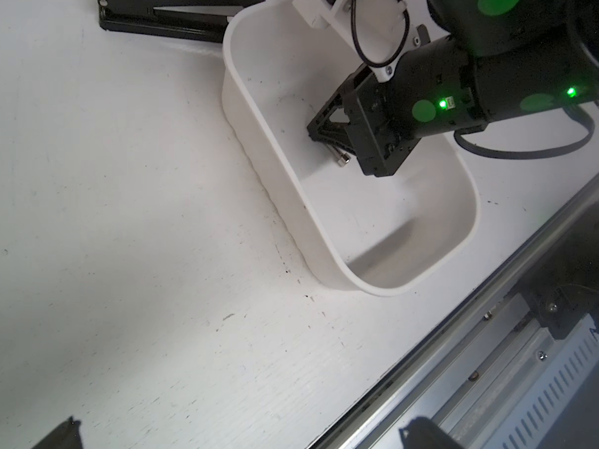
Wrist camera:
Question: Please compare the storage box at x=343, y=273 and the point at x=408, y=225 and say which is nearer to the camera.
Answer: It's the storage box at x=343, y=273.

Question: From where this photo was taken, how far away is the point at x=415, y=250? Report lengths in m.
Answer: It's roughly 0.344 m from the lens.

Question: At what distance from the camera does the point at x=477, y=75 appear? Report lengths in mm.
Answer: 210 mm.

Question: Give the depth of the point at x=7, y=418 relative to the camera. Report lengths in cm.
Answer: Maybe 18.6 cm.

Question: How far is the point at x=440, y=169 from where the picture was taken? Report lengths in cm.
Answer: Its depth is about 33.5 cm.

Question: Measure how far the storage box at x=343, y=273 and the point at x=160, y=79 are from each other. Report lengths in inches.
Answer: approx 9.1 in

